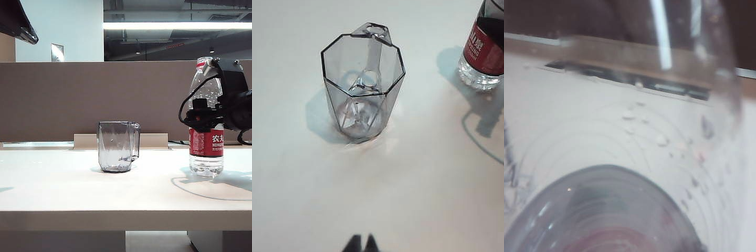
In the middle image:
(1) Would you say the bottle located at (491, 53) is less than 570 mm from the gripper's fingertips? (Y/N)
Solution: Y
